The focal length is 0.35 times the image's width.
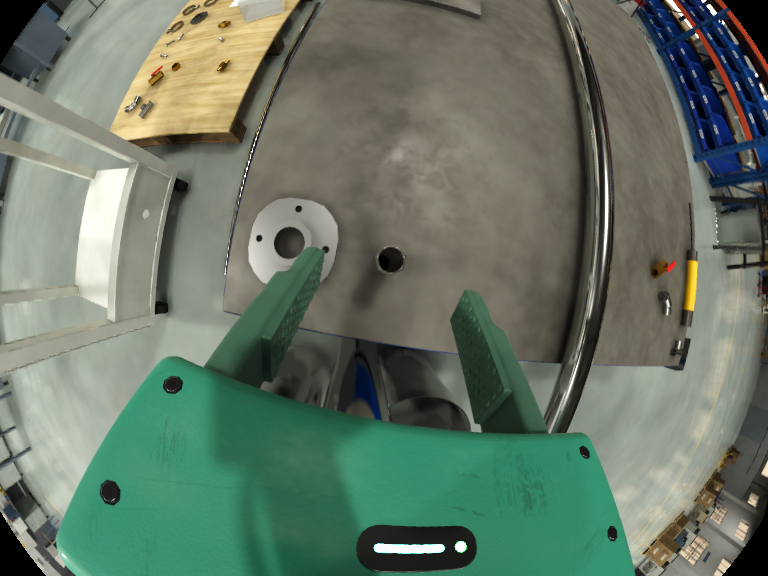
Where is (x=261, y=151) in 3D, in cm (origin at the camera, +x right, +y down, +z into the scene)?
(-21.9, -24.4, 40.2)

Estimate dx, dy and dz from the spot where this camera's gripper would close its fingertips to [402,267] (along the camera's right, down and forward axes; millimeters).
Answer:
(16, -19, 139)

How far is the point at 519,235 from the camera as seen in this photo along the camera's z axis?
0.45 meters

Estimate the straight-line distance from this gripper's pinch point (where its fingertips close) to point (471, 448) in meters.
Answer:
0.11

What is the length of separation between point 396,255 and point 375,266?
0.098ft

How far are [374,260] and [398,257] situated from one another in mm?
29

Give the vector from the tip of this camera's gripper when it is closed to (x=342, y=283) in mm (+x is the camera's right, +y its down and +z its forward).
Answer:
(-72, -4, 285)

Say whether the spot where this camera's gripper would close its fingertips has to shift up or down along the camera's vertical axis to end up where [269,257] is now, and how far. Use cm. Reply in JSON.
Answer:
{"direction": "up", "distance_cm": 4.7}

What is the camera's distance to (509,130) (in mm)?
438

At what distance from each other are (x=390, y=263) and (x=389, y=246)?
131mm

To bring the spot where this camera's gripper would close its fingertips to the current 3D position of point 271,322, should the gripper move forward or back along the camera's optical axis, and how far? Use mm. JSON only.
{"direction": "back", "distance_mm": 68}

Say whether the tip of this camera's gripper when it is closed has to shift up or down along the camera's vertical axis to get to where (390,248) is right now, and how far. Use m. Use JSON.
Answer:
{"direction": "up", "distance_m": 0.042}

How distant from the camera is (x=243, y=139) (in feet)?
2.67

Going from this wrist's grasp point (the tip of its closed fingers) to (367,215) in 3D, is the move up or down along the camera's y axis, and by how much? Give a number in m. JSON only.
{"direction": "up", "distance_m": 0.116}

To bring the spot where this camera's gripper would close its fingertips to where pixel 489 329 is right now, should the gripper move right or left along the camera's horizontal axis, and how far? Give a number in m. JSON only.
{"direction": "right", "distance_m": 0.041}

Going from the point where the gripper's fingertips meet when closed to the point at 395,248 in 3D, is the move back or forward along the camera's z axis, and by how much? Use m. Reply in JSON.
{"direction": "forward", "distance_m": 0.144}

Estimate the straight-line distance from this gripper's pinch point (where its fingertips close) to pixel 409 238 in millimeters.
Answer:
302

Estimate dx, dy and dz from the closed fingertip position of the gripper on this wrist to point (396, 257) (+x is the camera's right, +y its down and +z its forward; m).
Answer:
(0.012, -0.036, 0.192)

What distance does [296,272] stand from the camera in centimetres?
10.5

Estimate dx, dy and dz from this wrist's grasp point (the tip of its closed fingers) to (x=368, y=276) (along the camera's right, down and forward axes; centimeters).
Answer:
(-2.9, -1.6, 28.8)
